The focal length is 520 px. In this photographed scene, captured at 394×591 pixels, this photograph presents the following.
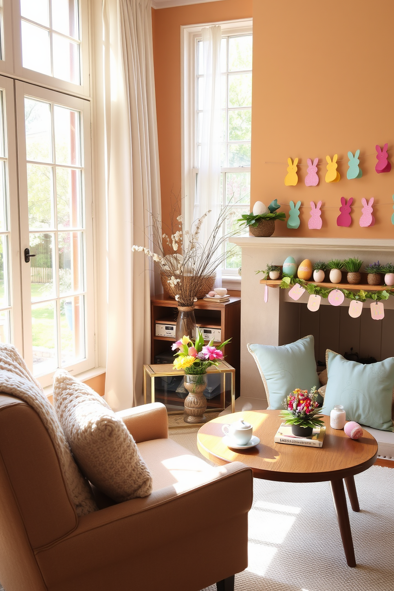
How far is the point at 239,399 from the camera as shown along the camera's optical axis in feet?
12.1

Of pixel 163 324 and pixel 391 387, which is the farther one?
pixel 163 324

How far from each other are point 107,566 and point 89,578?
0.06 meters

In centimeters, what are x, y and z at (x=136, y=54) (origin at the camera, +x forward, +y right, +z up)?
(369, -43, 170)

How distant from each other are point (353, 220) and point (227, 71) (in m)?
1.63

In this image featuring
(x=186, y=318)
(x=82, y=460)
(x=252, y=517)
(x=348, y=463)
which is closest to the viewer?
(x=82, y=460)

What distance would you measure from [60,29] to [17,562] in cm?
310

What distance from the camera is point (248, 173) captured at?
4.06m

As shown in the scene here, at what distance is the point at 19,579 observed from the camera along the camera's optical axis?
1502 mm

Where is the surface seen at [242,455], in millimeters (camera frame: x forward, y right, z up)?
(2136, 185, -654)

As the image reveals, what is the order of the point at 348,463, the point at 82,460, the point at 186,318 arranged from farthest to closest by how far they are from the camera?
the point at 186,318 → the point at 348,463 → the point at 82,460

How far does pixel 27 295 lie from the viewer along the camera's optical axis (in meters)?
3.11

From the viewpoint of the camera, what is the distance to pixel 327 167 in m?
3.31

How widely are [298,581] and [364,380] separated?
4.29 feet

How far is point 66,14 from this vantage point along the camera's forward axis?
337cm

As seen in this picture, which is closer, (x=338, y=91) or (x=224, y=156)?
(x=338, y=91)

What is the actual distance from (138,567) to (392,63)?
2989 mm

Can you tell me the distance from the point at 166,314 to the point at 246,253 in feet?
3.06

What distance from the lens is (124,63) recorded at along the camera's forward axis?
355cm

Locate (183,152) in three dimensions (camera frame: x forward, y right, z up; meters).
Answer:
(4.15, -0.11, 1.14)

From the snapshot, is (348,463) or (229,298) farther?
(229,298)

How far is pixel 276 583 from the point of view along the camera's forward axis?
2004 mm

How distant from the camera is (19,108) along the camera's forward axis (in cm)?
297
